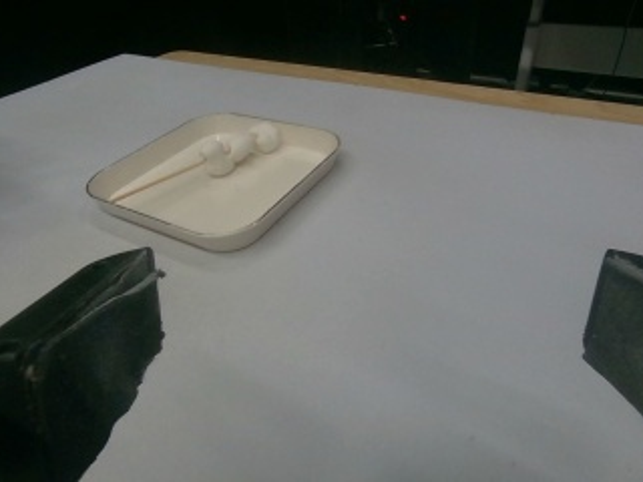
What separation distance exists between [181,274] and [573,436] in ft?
0.681

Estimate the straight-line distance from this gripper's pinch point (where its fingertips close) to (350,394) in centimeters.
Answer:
9.5

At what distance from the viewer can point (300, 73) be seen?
59.2 cm

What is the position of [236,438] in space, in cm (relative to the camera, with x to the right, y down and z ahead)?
(-3.4, 8.0, 17.6)

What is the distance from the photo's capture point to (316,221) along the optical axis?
0.939 feet

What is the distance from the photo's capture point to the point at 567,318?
20.7 cm

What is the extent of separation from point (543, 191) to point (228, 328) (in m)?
0.222

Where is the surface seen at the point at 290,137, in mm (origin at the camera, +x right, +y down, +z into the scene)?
(-26, -87, 368)

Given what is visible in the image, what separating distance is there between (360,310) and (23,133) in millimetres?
422

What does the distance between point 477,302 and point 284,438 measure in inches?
4.52

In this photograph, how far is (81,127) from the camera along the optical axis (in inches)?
17.64

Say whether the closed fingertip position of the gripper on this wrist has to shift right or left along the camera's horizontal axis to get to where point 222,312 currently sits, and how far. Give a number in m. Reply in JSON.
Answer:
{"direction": "left", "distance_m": 0.062}

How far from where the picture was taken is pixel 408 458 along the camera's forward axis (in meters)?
0.163

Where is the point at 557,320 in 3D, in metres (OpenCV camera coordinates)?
(0.113, 0.038, 0.207)

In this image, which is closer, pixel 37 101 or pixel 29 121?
pixel 29 121

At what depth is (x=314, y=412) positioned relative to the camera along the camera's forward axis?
18.2 cm

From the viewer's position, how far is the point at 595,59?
4.652 feet

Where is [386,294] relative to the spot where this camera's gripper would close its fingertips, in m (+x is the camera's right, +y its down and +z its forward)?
(0.024, 0.022, 0.117)

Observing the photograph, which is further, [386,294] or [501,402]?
[386,294]

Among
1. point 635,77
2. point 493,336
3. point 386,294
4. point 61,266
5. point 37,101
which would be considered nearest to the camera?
point 493,336

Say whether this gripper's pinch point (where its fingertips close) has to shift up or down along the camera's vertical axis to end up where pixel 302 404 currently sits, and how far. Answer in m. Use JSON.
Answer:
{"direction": "down", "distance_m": 0.063}

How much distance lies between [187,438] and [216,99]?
38.9cm

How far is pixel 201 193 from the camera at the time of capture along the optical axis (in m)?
0.322

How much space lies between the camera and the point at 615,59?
1.387 meters

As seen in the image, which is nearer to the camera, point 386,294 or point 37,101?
point 386,294

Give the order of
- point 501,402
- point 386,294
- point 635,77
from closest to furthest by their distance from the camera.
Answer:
point 501,402
point 386,294
point 635,77
